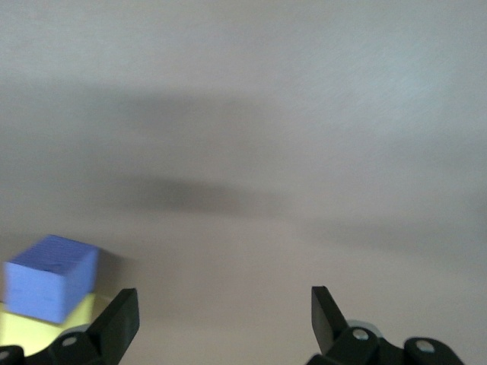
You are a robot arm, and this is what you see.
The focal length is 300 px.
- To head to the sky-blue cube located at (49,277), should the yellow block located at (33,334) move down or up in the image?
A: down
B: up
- B
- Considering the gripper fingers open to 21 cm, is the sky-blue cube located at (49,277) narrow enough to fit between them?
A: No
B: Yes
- B
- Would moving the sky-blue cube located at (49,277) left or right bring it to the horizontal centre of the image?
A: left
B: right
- B
